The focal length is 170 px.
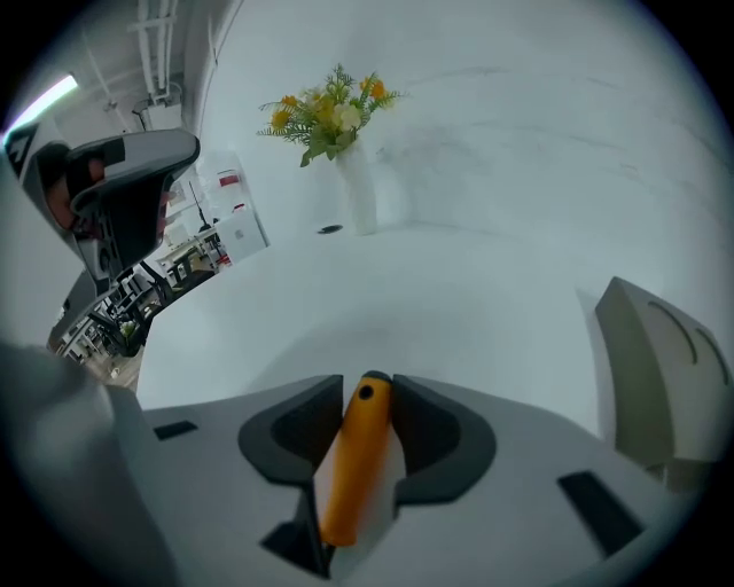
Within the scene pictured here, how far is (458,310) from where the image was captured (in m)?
0.158

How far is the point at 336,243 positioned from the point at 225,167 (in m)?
1.111

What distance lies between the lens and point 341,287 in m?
0.220

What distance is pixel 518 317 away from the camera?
135 millimetres

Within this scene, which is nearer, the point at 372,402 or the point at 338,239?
the point at 372,402

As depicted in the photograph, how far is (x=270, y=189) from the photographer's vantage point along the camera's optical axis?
0.717 meters

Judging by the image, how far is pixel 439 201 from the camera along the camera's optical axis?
0.315 meters

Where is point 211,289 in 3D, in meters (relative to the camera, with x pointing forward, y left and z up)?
(0.286, 0.322, 0.004)

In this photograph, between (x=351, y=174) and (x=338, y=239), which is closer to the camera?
(x=351, y=174)

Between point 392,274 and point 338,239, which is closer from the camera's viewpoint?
point 392,274

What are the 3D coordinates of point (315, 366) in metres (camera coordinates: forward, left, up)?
(0.136, 0.043, -0.063)

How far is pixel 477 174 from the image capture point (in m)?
0.242

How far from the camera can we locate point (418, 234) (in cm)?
31.8

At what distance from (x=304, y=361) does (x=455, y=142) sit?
0.401 m

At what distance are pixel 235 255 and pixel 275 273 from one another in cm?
109.0

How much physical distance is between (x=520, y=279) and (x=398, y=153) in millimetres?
331

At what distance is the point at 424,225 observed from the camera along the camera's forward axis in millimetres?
357
